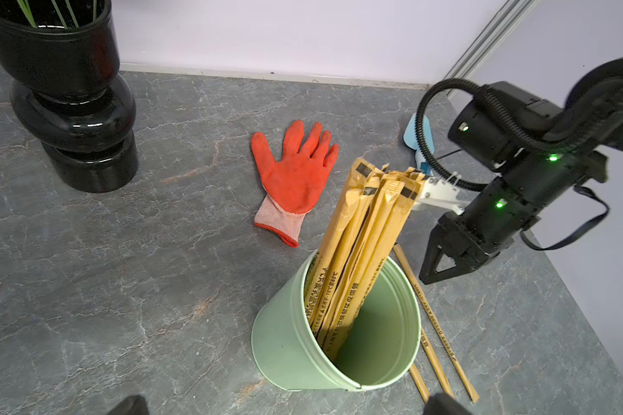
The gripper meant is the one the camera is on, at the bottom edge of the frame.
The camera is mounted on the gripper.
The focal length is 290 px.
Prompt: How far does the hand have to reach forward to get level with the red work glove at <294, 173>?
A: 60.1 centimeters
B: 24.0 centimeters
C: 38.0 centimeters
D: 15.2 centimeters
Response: C

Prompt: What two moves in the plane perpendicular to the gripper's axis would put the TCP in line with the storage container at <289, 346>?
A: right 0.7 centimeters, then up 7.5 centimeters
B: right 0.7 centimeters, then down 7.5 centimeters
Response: B

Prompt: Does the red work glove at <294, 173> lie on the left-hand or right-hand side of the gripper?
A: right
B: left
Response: A

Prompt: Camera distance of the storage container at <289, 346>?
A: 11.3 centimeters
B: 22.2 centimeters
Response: B

